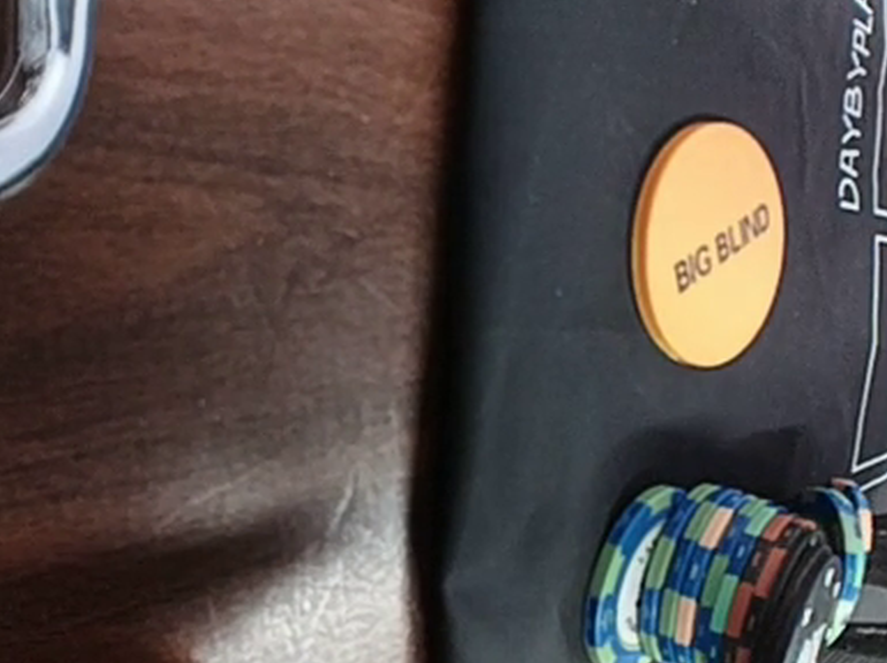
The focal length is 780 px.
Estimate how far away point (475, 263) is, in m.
0.11
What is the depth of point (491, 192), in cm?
11.1
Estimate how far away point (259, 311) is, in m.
0.10
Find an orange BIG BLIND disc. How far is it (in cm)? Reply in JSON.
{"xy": [710, 231], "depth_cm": 14.3}
